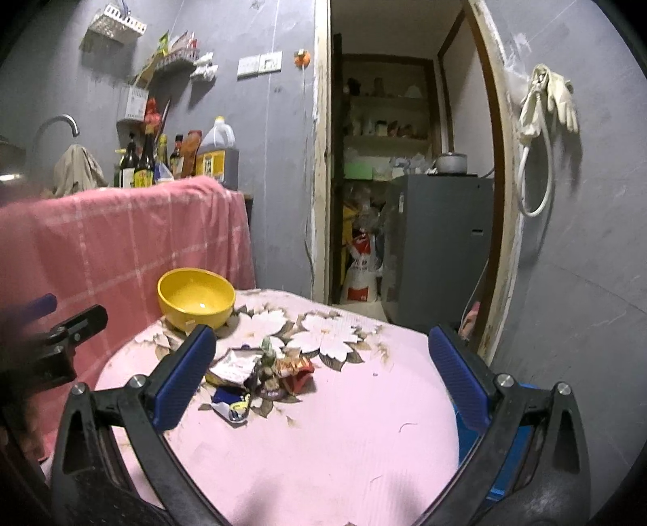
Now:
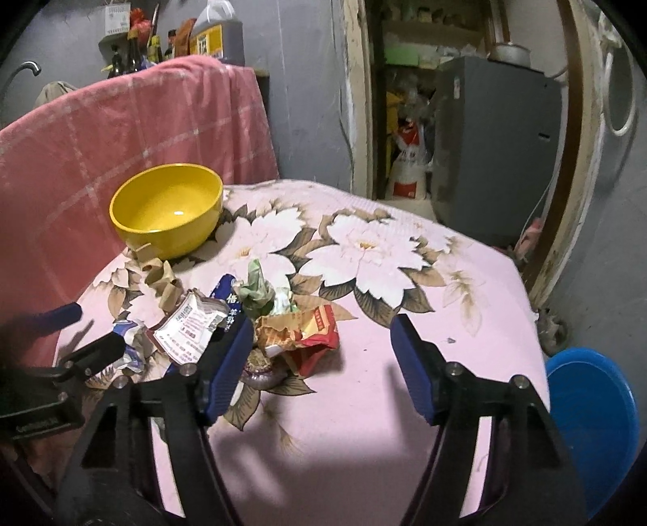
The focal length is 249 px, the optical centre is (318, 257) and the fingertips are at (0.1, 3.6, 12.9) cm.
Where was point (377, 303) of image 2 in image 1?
[332, 360]
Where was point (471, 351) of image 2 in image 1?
[387, 379]
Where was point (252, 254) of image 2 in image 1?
[256, 336]
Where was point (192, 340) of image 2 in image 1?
[241, 369]
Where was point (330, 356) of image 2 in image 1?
[308, 385]
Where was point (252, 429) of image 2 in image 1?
[271, 417]
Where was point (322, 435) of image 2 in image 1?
[309, 419]
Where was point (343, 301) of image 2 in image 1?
[313, 359]
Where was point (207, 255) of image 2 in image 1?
[224, 334]
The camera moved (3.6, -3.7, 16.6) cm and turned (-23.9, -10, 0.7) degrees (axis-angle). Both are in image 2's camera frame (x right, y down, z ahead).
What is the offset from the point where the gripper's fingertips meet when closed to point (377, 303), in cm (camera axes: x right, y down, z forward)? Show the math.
Match in image 1: (332, 360)
Lens distortion: too large to triangulate
Estimated depth ≈ 18.9 cm
Right of the camera ≈ 4.6 cm
Down from the camera ≈ 3.6 cm
From the fingertips = (right, down, depth) − fingertips = (4.6, 3.6, 18.9) − (0.1, 3.6, 12.9) = (4.5, 0.0, 6.0) cm
If I closed now, would that point be between the fingertips? no
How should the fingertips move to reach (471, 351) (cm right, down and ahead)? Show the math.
Match in image 1: (387, 379)
Lens distortion: noticeable, but triangulation still works here
Without the rotation = (387, 379) rotated by (23.9, 10, -0.7) degrees = (428, 269)
Shift in y = 269 − 351 = -82 px
Pixels from centre = 269 − 257 = 12 px
Depth = (focal length × move down − pixels from centre × move ahead) ÷ shift = (249 × (-3.7) − 12 × 16.6) ÷ (-82) = (-921.3 − 199.2) ÷ (-82) = -1120.5 ÷ (-82) = 13.7 cm
Right of the camera ≈ 10.4 cm
Down from the camera ≈ 6.4 cm
From the fingertips = (right, down, depth) − fingertips = (10.4, 6.4, 13.7) − (0.1, 3.6, 12.9) = (10.3, 2.8, 0.8) cm
If I closed now, would that point be between the fingertips? no
